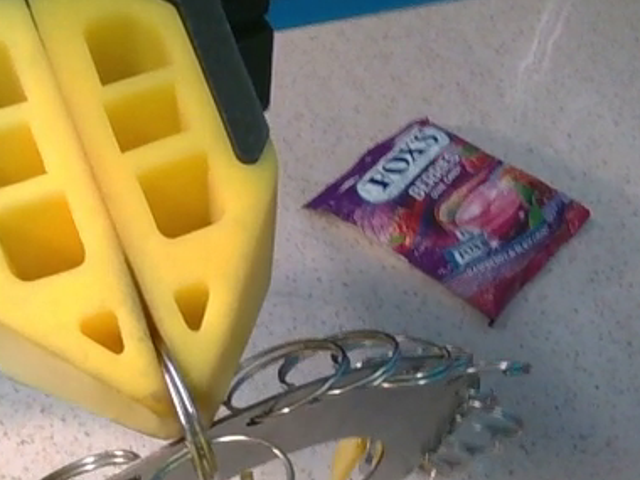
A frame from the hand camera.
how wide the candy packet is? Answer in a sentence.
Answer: That'd be about 0.157 metres.
